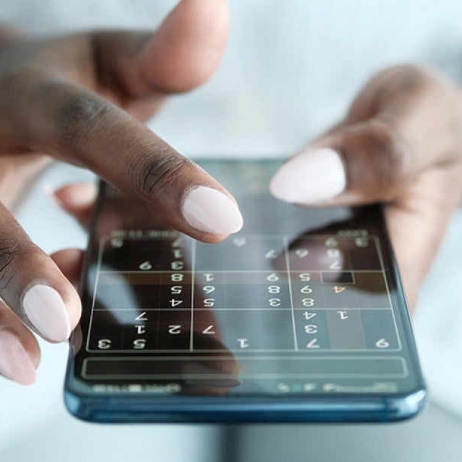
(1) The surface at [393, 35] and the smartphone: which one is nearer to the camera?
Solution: The smartphone.
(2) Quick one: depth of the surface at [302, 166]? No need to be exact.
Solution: 30 cm.
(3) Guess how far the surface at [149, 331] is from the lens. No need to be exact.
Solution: 28 cm.
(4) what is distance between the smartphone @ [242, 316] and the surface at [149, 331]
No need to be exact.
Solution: 2 cm.
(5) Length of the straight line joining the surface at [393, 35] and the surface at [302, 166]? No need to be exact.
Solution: 14 cm.
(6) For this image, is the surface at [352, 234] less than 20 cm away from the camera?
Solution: No.
